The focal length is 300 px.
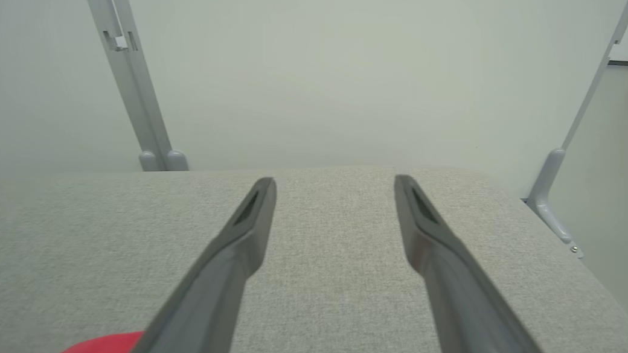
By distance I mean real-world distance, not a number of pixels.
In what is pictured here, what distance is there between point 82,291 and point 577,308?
39.5 centimetres

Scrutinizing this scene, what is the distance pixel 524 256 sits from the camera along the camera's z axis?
0.28 m

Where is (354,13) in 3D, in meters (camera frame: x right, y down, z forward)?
(0.072, -0.291, 0.515)

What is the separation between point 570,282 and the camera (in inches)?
9.88

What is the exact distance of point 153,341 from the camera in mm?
58

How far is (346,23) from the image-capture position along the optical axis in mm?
524

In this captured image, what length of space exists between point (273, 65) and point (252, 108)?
0.11m

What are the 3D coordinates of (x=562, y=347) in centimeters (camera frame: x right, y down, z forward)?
(18.0, 12.5, 20.9)

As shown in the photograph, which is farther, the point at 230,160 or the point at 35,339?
the point at 230,160

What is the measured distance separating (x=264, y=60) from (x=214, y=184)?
0.31 metres

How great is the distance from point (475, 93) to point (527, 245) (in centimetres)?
43.0

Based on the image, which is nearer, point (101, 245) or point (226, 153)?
point (101, 245)

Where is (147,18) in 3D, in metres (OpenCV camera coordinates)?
(-0.288, -0.274, 0.506)

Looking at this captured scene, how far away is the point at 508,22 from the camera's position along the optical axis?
20.94 inches

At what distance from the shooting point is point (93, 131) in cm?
66.2

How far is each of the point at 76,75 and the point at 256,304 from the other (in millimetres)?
608

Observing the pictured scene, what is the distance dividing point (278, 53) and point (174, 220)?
0.38m

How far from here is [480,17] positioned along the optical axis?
20.66 inches

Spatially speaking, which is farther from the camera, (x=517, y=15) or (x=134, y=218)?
(x=517, y=15)

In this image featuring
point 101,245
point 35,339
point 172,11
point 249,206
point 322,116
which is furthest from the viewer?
point 322,116

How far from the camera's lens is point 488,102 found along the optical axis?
0.63m

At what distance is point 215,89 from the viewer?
1.942 feet

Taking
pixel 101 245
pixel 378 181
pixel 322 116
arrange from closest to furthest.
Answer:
pixel 101 245, pixel 378 181, pixel 322 116
